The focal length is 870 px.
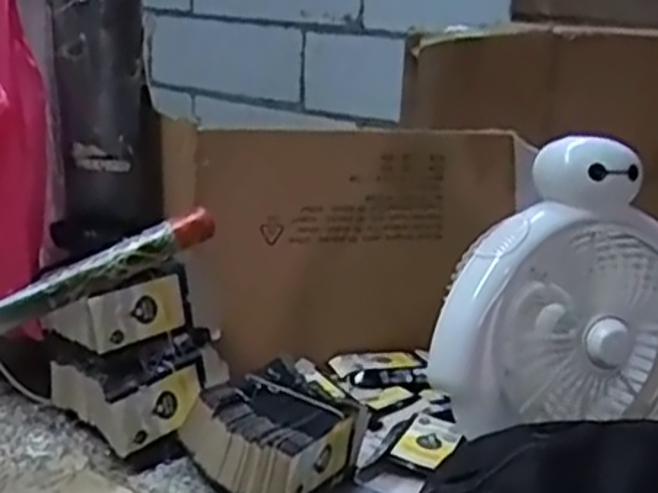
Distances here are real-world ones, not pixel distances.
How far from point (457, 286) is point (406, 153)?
219mm

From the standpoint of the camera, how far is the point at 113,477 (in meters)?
0.688

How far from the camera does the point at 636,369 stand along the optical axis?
0.757m

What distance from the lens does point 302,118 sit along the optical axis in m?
2.303

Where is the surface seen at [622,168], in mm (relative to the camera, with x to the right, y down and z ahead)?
(227, -60, 676)

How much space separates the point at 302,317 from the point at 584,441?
365 millimetres

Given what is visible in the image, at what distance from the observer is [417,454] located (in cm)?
72.9

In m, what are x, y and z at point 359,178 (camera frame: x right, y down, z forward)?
(0.031, -0.069, 0.895)

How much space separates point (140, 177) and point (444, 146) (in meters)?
0.311

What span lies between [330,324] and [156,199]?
0.216 m

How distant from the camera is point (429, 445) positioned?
74.7 cm

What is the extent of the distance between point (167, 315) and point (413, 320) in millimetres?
295

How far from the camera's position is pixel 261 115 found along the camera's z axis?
7.944ft

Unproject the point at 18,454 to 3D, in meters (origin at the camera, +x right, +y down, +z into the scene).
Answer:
(-0.254, 0.170, 0.716)

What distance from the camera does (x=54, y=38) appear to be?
2.516 feet

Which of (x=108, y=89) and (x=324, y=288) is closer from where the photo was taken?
(x=108, y=89)

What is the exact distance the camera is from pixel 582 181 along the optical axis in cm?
67.8

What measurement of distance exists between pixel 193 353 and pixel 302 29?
5.530ft

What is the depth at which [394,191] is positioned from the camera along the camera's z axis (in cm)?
88.3

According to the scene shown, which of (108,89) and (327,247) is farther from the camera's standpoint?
(327,247)

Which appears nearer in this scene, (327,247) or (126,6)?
(126,6)
